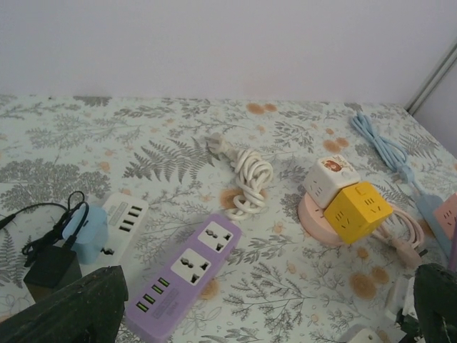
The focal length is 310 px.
After trading the spots of the blue adapter and the purple power strip at (x=180, y=275), which way would the blue adapter have moved in the picture, left or right? right
If you cropped inward from the left edge of this photo, which would be cut off first, the purple power strip at (x=180, y=275) or the blue adapter? the blue adapter
Seen from the camera, is the motion left or right when the hand shifts sideways from where the white USB strip at (x=122, y=222) is to where the black charger is? left
Trimming the picture strip by strip from its bottom, does the white USB strip at (x=122, y=222) survive longer than the purple power strip at (x=180, y=275)? yes
If you pan a magnifier downward starting at the photo's top edge, which of the purple power strip at (x=180, y=275) or the white USB strip at (x=122, y=222) does it pass over first? the white USB strip
